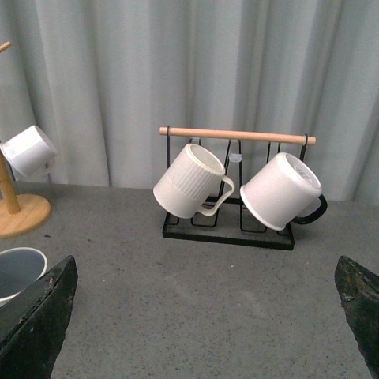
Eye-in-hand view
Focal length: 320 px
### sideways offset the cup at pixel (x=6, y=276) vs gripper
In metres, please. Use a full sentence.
Relative to the jaws, the side-to-side position of the cup at pixel (x=6, y=276) is 0.215 metres to the left.

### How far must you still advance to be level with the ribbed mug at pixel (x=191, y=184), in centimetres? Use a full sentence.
In the gripper's forward direction, the gap from the tips to the ribbed mug at pixel (x=191, y=184) measures 34.2 centimetres.

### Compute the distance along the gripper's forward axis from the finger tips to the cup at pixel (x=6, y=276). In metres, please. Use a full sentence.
The fingertips would draw even with the cup at pixel (x=6, y=276) after a forward move of 0.205 metres.

